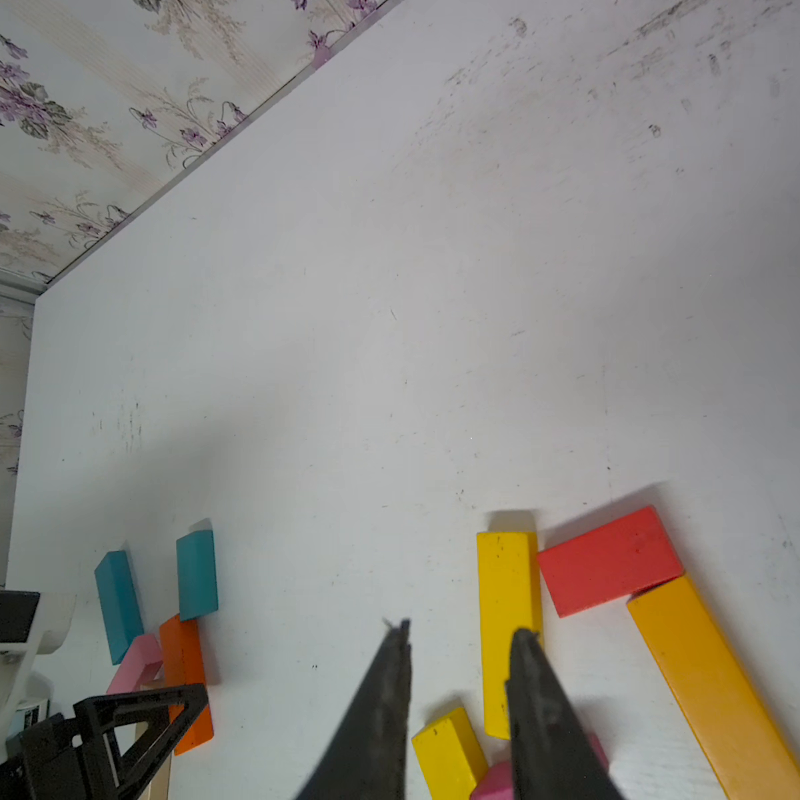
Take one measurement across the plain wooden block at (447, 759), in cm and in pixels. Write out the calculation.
Real span: about 3.3 cm
Edges: (422, 770), (479, 746)
Span in pixels = sqrt((479 - 422)^2 + (770 - 746)^2) = 62 px
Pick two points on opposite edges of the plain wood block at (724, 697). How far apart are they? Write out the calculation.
Real span: about 2.9 cm
Edges: (686, 719), (750, 683)
Span in pixels = sqrt((750 - 686)^2 + (719 - 683)^2) = 73 px
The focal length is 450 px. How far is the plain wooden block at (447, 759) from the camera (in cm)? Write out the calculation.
Distance from the camera = focal length * real span / span in pixels = 450 * 3.3 / 62 = 24.0 cm
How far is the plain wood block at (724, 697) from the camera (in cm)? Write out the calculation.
Distance from the camera = focal length * real span / span in pixels = 450 * 2.9 / 73 = 17.9 cm
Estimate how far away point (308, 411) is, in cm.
33.6
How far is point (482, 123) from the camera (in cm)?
30.9
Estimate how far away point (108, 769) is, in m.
0.251
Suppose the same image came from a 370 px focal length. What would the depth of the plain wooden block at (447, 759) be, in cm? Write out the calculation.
Distance from the camera = focal length * real span / span in pixels = 370 * 3.3 / 62 = 19.7 cm
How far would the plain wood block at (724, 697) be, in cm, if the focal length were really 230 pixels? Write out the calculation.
Distance from the camera = focal length * real span / span in pixels = 230 * 2.9 / 73 = 9.1 cm
